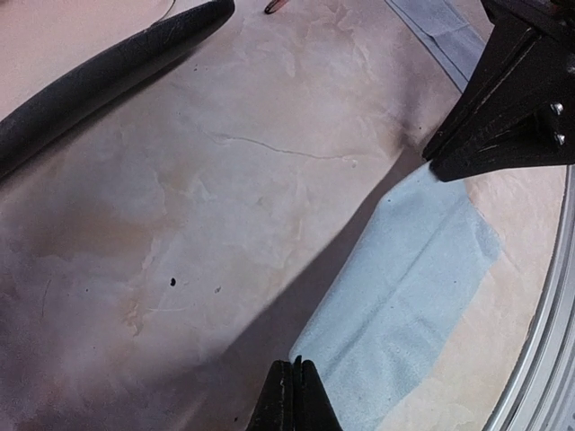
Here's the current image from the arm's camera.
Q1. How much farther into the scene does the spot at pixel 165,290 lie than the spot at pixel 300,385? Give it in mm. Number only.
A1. 34

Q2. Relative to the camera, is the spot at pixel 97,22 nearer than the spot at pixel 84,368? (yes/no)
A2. No.

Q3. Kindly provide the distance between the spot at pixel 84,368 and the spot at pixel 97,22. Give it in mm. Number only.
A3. 174

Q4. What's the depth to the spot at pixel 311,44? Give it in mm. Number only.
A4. 158

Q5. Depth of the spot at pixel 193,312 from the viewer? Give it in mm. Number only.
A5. 112

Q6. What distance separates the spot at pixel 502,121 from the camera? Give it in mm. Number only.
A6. 102

